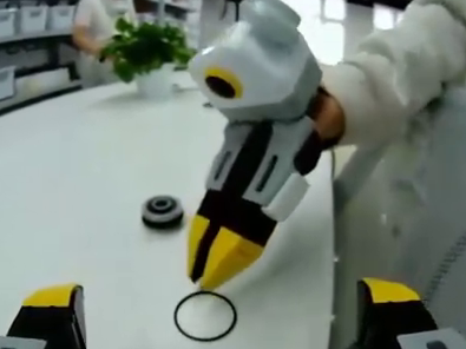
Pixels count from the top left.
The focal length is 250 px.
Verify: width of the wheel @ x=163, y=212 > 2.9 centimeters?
Yes.
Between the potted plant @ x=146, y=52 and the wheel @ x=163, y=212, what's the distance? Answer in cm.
Approximately 71.2 centimeters.
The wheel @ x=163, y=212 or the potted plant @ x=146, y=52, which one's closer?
The wheel is the nearer one.
